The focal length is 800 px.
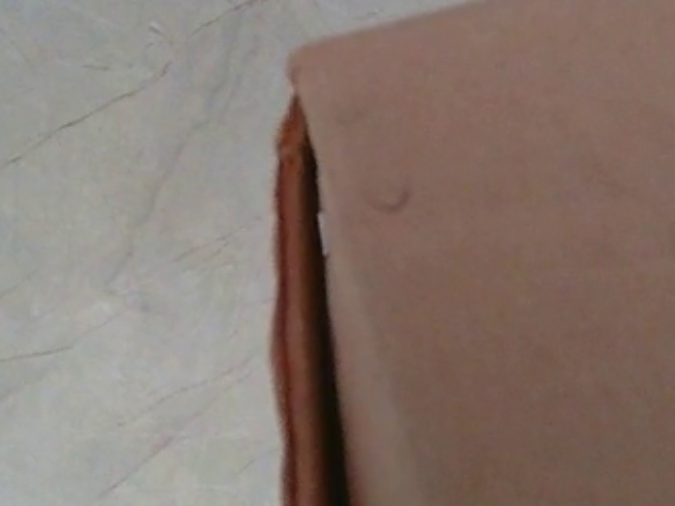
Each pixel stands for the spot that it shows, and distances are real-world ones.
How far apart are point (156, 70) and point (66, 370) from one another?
0.261ft

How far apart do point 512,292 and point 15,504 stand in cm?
19.1

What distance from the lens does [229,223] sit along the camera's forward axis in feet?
0.76

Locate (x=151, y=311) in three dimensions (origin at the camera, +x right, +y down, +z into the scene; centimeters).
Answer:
(-5.1, 1.6, 22.2)

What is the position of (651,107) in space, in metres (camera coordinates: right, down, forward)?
(0.024, -0.011, 0.062)

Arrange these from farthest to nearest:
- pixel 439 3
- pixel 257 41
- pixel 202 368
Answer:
pixel 439 3 > pixel 202 368 > pixel 257 41

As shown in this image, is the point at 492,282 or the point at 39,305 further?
the point at 39,305

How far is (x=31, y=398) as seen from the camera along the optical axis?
0.20m

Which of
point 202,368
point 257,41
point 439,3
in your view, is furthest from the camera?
point 439,3

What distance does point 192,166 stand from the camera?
0.713 ft

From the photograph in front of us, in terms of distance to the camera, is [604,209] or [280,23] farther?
[280,23]

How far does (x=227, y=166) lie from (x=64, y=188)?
0.05 metres

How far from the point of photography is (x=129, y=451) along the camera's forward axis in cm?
23.0

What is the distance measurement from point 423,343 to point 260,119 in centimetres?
18.2

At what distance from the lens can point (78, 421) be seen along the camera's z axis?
215 millimetres

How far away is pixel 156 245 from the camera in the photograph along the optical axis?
216 mm

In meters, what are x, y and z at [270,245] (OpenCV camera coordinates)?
(-0.020, -0.002, 0.245)

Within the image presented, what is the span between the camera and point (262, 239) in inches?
9.56

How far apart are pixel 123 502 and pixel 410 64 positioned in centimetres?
20.1

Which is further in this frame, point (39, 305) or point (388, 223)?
point (39, 305)

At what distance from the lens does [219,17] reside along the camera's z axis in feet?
0.69

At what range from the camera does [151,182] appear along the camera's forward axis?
210 millimetres

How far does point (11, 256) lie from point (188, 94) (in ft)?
0.20
